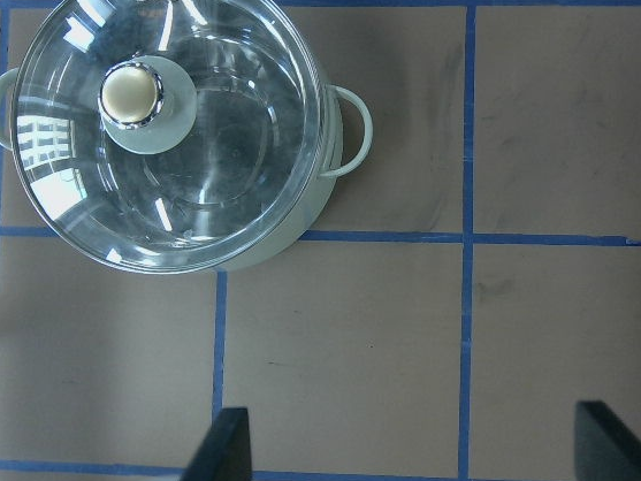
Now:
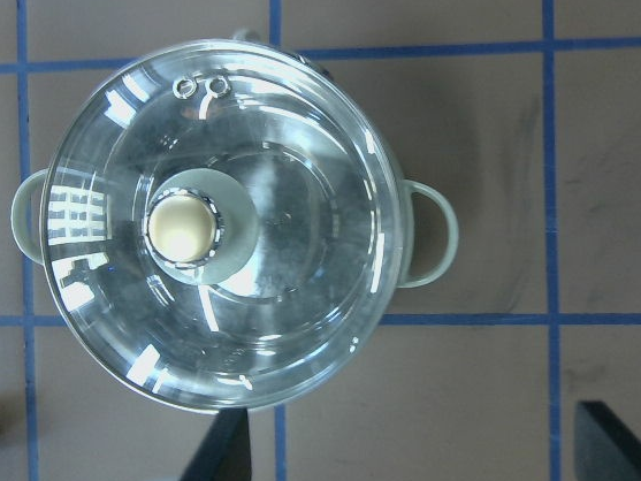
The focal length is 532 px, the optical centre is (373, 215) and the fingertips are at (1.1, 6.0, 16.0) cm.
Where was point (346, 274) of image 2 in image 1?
[283, 172]
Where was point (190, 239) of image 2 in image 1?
[134, 103]
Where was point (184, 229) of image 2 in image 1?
[130, 93]
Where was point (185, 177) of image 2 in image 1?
[140, 58]
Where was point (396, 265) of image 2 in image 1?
[316, 151]
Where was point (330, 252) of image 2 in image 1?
[272, 158]
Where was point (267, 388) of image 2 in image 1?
[202, 258]
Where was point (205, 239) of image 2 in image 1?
[147, 105]
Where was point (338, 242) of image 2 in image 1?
[279, 149]
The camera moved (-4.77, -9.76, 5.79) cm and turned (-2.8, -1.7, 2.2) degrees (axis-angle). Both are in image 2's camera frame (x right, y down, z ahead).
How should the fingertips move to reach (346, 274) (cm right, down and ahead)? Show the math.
Same point in image 1: (283, 172)
Lens distortion: small
Corrected for the turn = (283, 172) rotated by (2.8, 1.7, -2.2) degrees = (297, 149)
Parallax in y = 149 - 274 = -125 px
Pixels from centre = 149 - 215 = -66 px
Depth = (focal length × move down - pixels from centre × move ahead) / parallax = (532 × (-9.76) - (-66) × 5.79) / (-125) = (-5192.32 - (-382.14)) / (-125) = -4810.18 / (-125) = 38.5 cm
Right of the camera = (x - centre x) × depth / focal length = (346 - 373) × 38.5 / 532 = -2.0 cm
Down from the camera = (y - centre y) × depth / focal length = (274 - 215) × 38.5 / 532 = 4.3 cm
Offset = (right, down, depth) - fingertips = (-2.0, 4.3, 38.5) - (1.1, 6.0, 16.0) = (-3.1, -1.7, 22.5) cm
Between the fingers? no
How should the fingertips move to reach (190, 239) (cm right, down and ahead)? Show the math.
Same point in image 1: (134, 103)
Lens distortion: small
Corrected for the turn = (134, 103) rotated by (2.8, 1.7, -2.2) degrees = (146, 86)
Parallax in y = 86 - 239 = -153 px
Pixels from centre = 86 - 215 = -129 px
Depth = (focal length × move down - pixels from centre × move ahead) / parallax = (532 × (-9.76) - (-129) × 5.79) / (-153) = (-5192.32 - (-746.91)) / (-153) = -4445.41 / (-153) = 29.1 cm
Right of the camera = (x - centre x) × depth / focal length = (190 - 373) × 29.1 / 532 = -10.0 cm
Down from the camera = (y - centre y) × depth / focal length = (239 - 215) × 29.1 / 532 = 1.3 cm
Offset = (right, down, depth) - fingertips = (-10.0, 1.3, 29.1) - (1.1, 6.0, 16.0) = (-11.1, -4.7, 13.1) cm
Between the fingers? no
